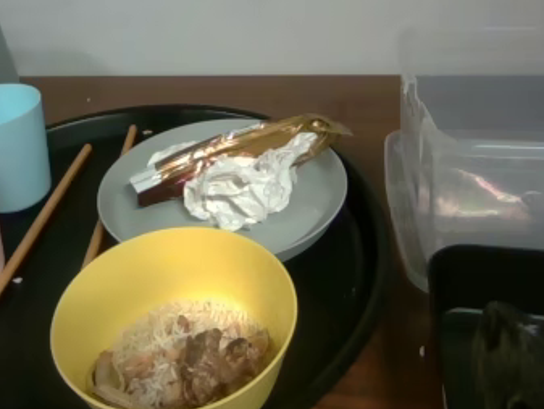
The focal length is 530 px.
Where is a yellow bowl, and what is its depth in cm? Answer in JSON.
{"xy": [178, 264], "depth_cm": 30.7}
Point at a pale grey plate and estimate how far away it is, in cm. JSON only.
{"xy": [288, 231], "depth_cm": 37.0}
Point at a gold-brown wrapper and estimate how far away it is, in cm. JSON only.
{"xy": [159, 183], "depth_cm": 39.5}
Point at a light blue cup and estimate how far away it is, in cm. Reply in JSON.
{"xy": [2, 136], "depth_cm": 37.8}
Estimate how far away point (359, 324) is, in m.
0.277
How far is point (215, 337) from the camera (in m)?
0.280
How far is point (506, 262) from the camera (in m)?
0.281
